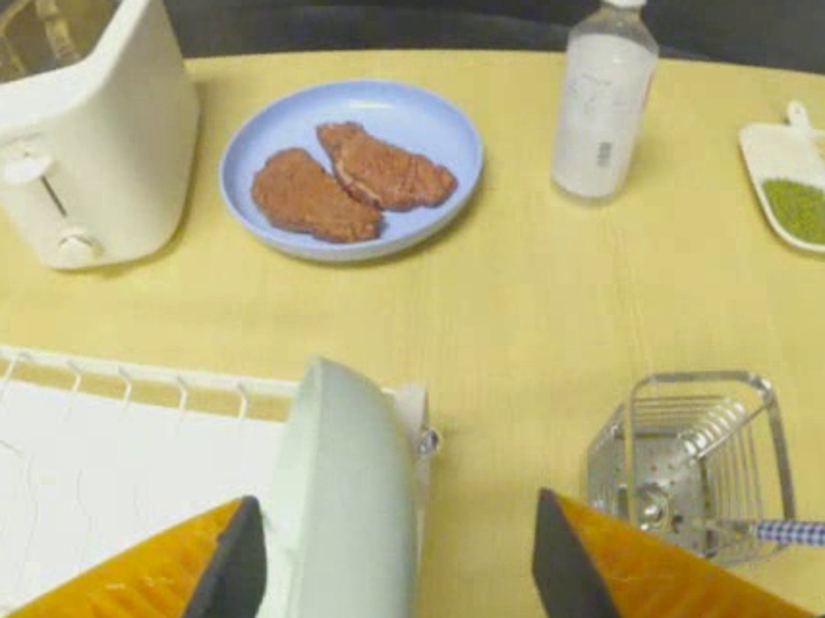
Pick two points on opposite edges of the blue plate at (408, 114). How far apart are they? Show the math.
Physical size ≈ 20.8 cm
Edges: (227, 201), (480, 138)
Size in the image = √((480 - 227)² + (201 - 138)²) = 261 px
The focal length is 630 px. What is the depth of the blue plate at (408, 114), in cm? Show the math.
Depth = focal length · physical size / size in the image = 630 · 20.8 / 261 = 50.2 cm
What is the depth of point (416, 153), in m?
0.491
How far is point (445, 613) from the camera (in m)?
0.292
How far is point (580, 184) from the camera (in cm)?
45.4
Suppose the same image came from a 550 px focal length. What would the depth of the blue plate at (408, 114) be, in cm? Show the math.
Depth = focal length · physical size / size in the image = 550 · 20.8 / 261 = 43.8 cm
